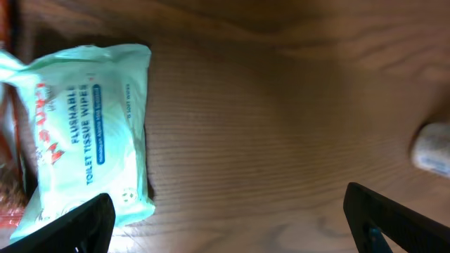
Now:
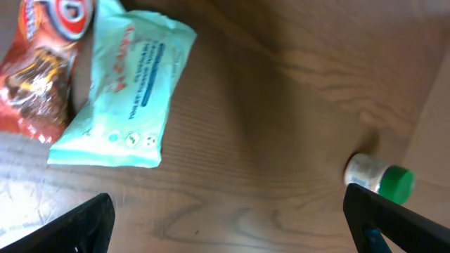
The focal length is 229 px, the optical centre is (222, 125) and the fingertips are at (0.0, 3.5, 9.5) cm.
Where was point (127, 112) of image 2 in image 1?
[82, 178]
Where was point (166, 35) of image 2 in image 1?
[98, 72]
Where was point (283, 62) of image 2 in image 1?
[290, 43]
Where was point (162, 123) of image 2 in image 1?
[136, 172]
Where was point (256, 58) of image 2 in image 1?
[250, 50]
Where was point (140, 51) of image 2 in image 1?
[65, 106]
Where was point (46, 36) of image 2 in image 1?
out of view
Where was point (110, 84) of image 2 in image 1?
[41, 158]
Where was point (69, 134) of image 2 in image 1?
[25, 219]
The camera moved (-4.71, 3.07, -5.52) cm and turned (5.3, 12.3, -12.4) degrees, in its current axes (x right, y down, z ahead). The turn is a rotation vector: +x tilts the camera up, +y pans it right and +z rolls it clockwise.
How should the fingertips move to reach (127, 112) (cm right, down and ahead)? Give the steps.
Same point in image 1: (82, 178)
Lens distortion: small
With the camera's turn undone = (82, 178) rotated by (-5.3, -12.3, 12.4) degrees = (-15, 169)
Parallax in x = -15 - 127 = -142 px
Pixels from centre = -15 - 222 = -237 px
Depth = (focal length × move right - pixels from centre × move ahead) / parallax = (229 × (-4.71) - (-237) × (-5.52)) / (-142) = (-1078.59 - 1308.24) / (-142) = -2386.83 / (-142) = 16.8 cm
Right of the camera = (x - centre x) × depth / focal length = (127 - 222) × 16.8 / 229 = -7.0 cm
Down from the camera = (y - centre y) × depth / focal length = (112 - 125) × 16.8 / 229 = -1.0 cm
From the fingertips = (right, down, depth) - fingertips = (-7.0, -1.0, 16.8) - (0.0, 3.5, 9.5) = (-7.0, -4.5, 7.3) cm
Would closing now pinch that exact spot? no
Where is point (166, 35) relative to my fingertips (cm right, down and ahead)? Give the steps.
Same point in image 1: (98, 72)
Lens distortion: small
With the camera's turn undone = (98, 72) rotated by (-5.3, -12.3, 12.4) degrees = (44, 54)
Parallax in x = 44 - 166 = -122 px
Pixels from centre = 44 - 222 = -178 px
Depth = (focal length × move right - pixels from centre × move ahead) / parallax = (229 × (-4.71) - (-178) × (-5.52)) / (-122) = (-1078.59 - 982.56) / (-122) = -2061.15 / (-122) = 16.9 cm
Right of the camera = (x - centre x) × depth / focal length = (166 - 222) × 16.9 / 229 = -4.1 cm
Down from the camera = (y - centre y) × depth / focal length = (35 - 125) × 16.9 / 229 = -6.6 cm
From the fingertips = (right, down, depth) - fingertips = (-4.1, -6.6, 16.9) - (0.0, 3.5, 9.5) = (-4.1, -10.1, 7.4) cm
Would closing now pinch that exact spot? no
